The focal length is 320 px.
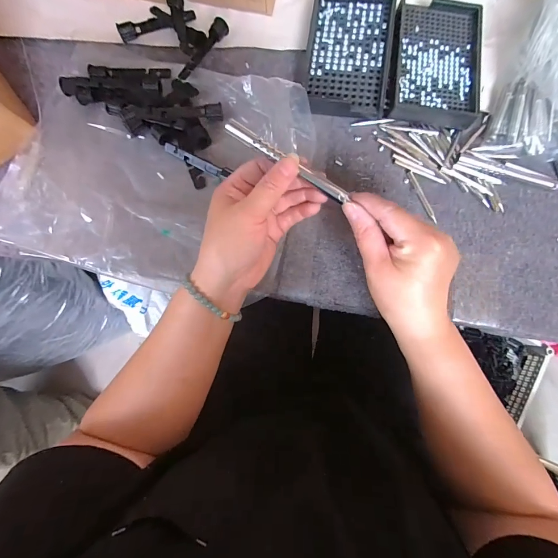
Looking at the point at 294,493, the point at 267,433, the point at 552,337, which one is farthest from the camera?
the point at 267,433

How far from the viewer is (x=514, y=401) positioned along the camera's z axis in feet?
2.664

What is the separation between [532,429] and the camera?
89.9 centimetres

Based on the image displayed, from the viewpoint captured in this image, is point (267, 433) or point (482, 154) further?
point (267, 433)

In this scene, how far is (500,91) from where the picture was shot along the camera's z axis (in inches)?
13.05

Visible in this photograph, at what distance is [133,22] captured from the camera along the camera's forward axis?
0.345 m

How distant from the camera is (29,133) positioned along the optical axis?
332mm

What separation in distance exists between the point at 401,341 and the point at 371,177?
176mm

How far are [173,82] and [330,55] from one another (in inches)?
6.85

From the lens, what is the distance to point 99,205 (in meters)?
0.324

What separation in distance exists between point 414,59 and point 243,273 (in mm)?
299

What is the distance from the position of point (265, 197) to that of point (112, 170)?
0.659 feet

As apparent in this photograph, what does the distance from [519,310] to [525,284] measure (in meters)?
0.029

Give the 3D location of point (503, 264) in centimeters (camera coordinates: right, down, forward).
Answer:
(23.5, -1.6, 31.9)

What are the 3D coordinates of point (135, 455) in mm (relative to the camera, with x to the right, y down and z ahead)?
(-113, 140, 261)

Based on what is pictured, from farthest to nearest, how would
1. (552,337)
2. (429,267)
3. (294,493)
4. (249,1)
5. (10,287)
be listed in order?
(10,287) → (294,493) → (249,1) → (552,337) → (429,267)

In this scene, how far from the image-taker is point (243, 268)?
24.6 centimetres

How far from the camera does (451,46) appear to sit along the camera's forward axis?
0.330 meters

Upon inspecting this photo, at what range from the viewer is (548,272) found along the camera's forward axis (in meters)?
0.315

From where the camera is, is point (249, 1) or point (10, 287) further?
point (10, 287)

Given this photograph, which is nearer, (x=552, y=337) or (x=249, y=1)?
(x=552, y=337)

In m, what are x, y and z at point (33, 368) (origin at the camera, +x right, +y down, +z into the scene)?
(-0.593, 0.216, 0.802)

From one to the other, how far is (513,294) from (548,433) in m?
0.897
